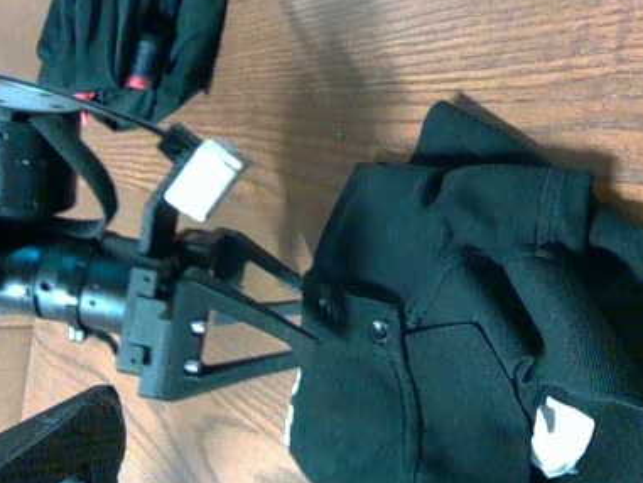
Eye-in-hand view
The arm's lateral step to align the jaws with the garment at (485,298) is 0.04 m right.
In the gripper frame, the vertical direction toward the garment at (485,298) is down.
